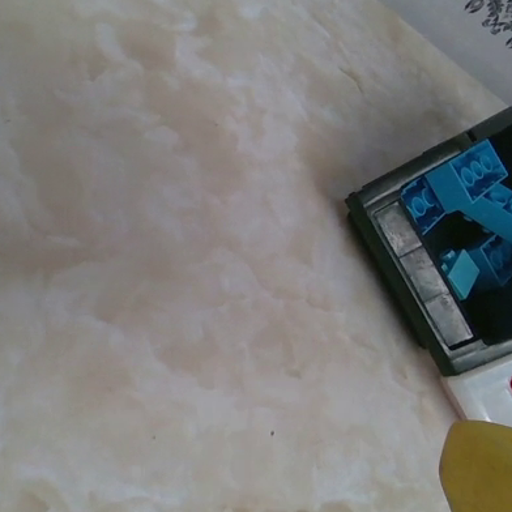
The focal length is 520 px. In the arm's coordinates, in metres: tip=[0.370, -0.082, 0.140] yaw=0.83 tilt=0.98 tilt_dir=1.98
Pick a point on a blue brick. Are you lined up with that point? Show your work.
Blue brick: pixel (419, 199)
Spot straight below the gripper: (9, 456)
Error right in the picture ~ 0.235 m
Error up in the picture ~ 0.164 m
Picture right, in the arm's axes = (cos(yaw), sin(yaw)) = (cos(0.83), sin(0.83)) = (0.675, 0.738)
Picture up, in the arm's axes = (-sin(yaw), cos(yaw)) = (-0.738, 0.675)
Move = error right * picture right + error up * picture up = 0.235 * (0.675, 0.738) + 0.164 * (-0.738, 0.675) = (0.038, 0.284) m
New position = tip + move = (0.370, -0.082) + (0.038, 0.284) = (0.408, 0.202) m
Length of the move = sqrt(0.038**2 + 0.284**2) = 0.287 m
Lined up (within 0.02 m)? 0.287 >= 0.02, so no
